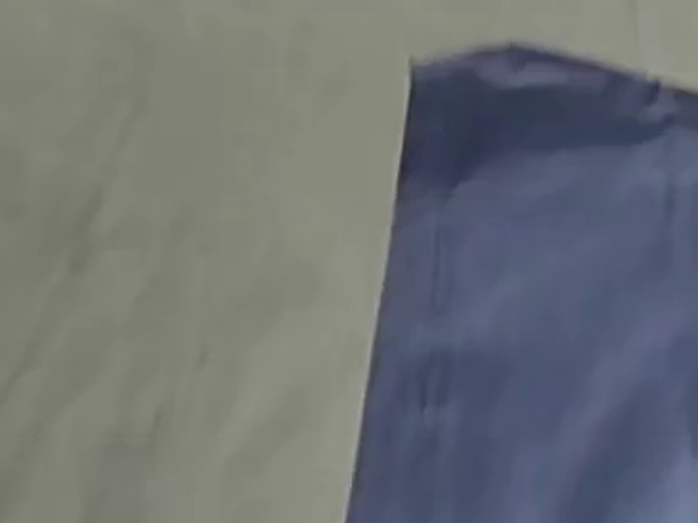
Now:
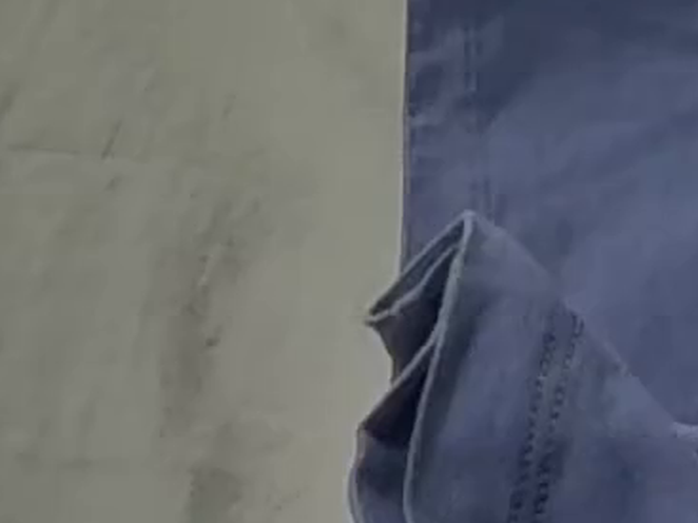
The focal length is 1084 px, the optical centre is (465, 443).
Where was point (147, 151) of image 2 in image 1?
[200, 245]
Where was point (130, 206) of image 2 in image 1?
[188, 283]
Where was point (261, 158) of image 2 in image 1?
[283, 252]
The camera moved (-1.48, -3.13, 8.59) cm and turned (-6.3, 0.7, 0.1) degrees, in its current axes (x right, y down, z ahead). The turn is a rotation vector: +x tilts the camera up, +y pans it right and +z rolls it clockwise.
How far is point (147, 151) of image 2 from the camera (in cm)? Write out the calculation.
Match in image 1: (200, 245)
Lens distortion: too large to triangulate
Estimated depth ~ 24.2 cm
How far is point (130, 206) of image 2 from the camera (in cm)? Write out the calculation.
Match in image 1: (188, 283)
Lens distortion: too large to triangulate
Estimated depth ~ 23.0 cm
